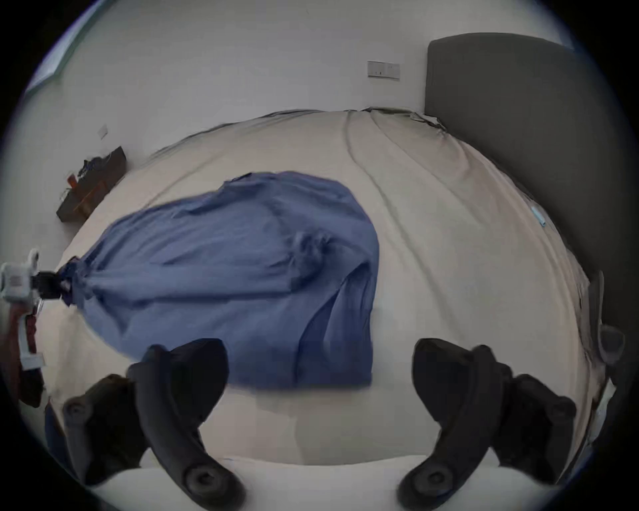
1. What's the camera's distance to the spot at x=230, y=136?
581 mm
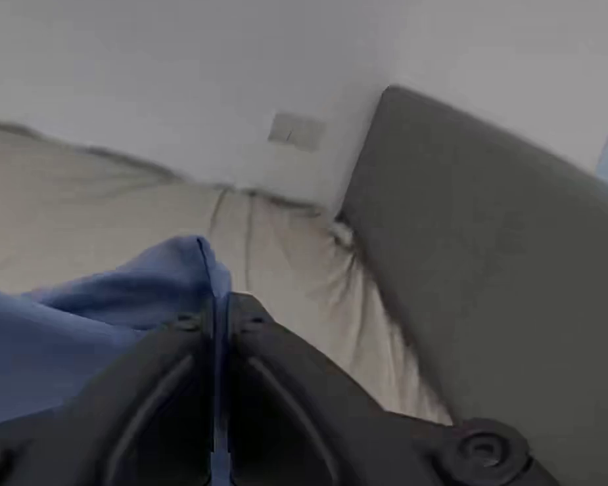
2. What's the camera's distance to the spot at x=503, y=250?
654 mm
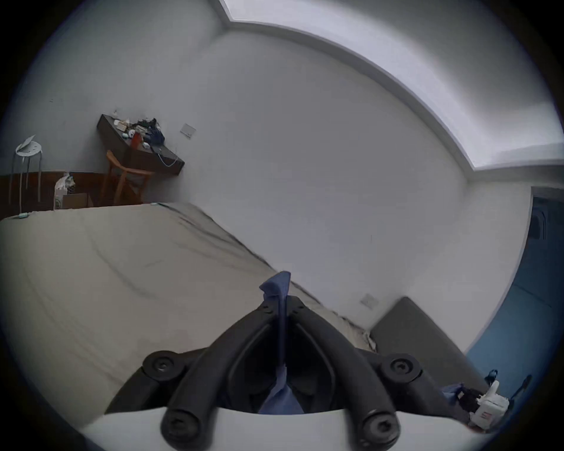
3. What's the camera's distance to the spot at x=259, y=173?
1199 mm
